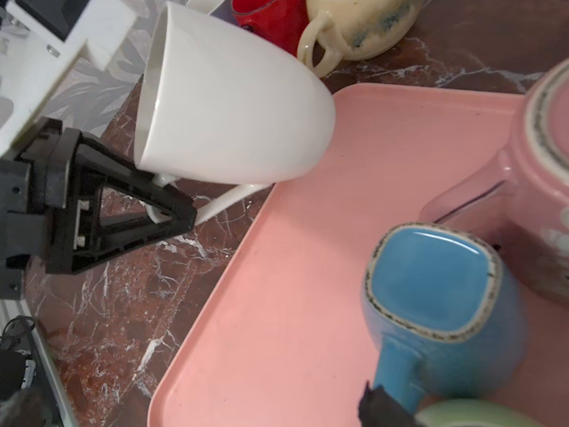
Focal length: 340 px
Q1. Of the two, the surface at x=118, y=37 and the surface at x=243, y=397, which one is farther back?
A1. the surface at x=243, y=397

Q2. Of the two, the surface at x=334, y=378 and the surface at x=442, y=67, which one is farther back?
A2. the surface at x=442, y=67

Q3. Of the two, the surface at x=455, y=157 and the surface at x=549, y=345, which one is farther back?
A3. the surface at x=455, y=157

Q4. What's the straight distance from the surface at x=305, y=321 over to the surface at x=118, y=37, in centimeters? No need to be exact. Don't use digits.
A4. twenty-four centimetres

